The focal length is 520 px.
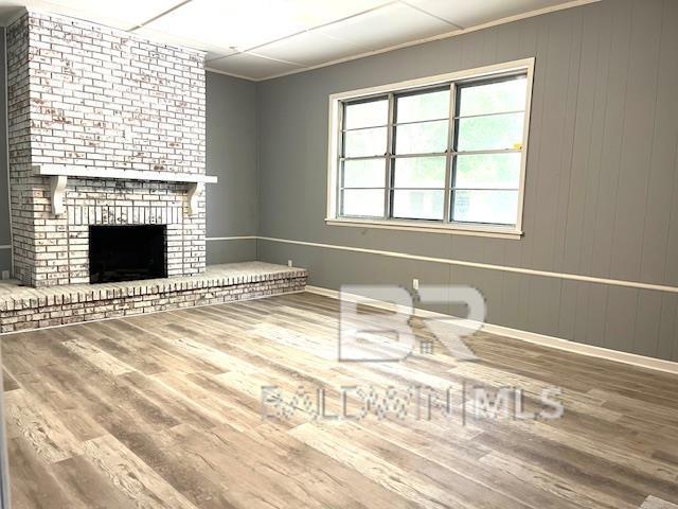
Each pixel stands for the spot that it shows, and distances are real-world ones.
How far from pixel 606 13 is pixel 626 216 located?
5.31 ft

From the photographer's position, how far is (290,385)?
3436mm

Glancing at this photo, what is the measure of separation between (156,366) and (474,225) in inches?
124

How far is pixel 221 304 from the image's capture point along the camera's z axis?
5.88m

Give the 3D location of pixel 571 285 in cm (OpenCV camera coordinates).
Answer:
(197, 26, 437)

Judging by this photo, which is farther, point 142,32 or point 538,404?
point 142,32

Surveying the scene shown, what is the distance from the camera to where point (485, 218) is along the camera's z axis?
503 cm

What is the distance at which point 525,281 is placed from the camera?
4.65m

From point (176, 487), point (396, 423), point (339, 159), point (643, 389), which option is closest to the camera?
point (176, 487)

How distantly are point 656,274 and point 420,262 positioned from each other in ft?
7.20

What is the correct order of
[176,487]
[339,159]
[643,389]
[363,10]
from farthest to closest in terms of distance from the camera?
1. [339,159]
2. [363,10]
3. [643,389]
4. [176,487]

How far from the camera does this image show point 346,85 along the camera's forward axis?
240 inches

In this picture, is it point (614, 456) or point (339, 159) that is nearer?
point (614, 456)

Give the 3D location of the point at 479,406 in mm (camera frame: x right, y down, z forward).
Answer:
(863, 935, 3170)

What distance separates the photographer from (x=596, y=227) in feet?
13.8

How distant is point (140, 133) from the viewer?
5.59 m

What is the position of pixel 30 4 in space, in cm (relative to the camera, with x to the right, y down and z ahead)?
(-276, -223, 461)

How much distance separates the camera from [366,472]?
2361mm

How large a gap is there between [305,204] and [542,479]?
4875 millimetres

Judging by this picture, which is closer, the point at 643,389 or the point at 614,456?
the point at 614,456

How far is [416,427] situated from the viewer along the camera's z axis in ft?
9.35

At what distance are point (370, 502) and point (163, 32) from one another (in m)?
4.95

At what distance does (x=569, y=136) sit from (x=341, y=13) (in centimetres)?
226
